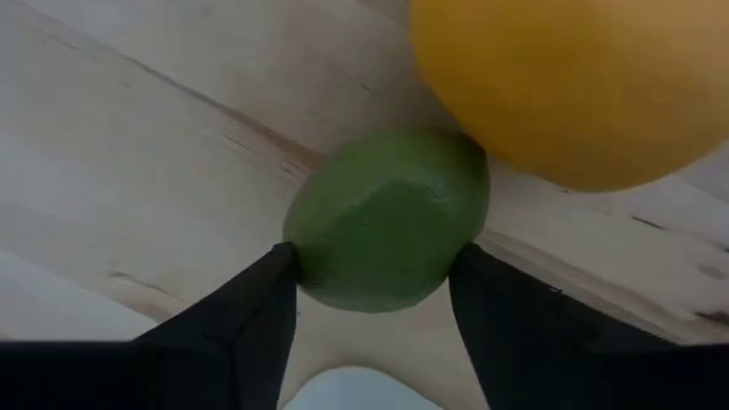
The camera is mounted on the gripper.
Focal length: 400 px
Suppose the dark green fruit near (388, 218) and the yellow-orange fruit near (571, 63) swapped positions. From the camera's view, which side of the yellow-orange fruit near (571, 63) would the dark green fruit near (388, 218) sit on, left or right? right
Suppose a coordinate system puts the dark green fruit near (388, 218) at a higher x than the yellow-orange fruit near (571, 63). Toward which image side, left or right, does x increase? left
